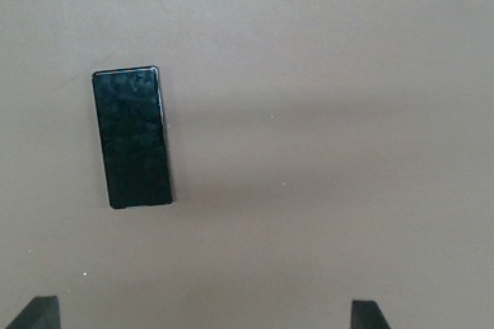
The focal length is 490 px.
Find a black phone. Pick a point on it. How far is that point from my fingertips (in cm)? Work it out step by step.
Where the fingertips would meet: pixel (210, 311), depth: about 16.4 cm
Black phone: pixel (127, 92), depth: about 54.4 cm
Forward = object depth - fingertip depth = 54.4 - 16.4 = 38.0 cm
Right of the fingertips: about -11.6 cm
Down from the fingertips: about -10.3 cm
Distance = sqrt(forward^2 + right^2 + down^2) = sqrt(38.0^2 + (-11.6)^2 + (-10.3)^2) = 41.0 cm
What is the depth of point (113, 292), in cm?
58.9
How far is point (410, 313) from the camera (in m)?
0.610
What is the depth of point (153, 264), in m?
0.587
